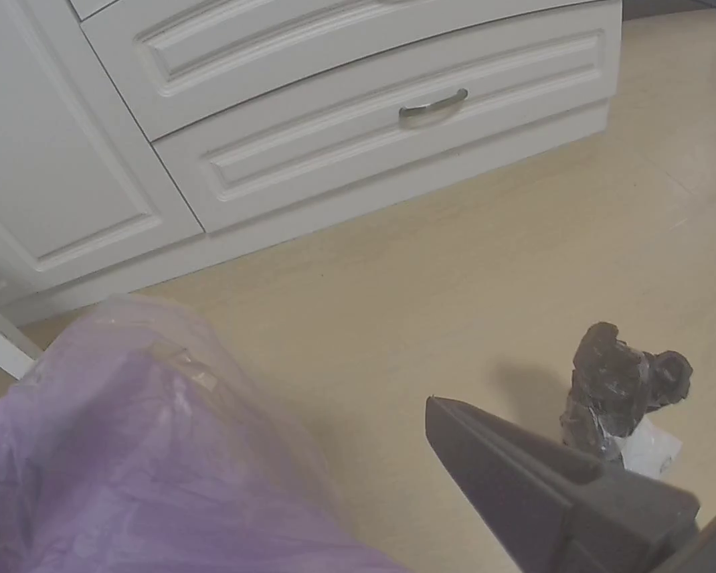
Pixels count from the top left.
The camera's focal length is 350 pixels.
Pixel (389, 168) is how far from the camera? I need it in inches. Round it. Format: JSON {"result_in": 21}
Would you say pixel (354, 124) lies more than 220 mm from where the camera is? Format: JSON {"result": true}
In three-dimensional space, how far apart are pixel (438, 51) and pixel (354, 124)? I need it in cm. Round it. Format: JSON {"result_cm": 15}
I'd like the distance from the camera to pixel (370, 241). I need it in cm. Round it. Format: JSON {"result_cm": 56}
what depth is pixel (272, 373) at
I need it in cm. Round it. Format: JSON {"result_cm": 45}
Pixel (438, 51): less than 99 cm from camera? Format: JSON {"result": true}
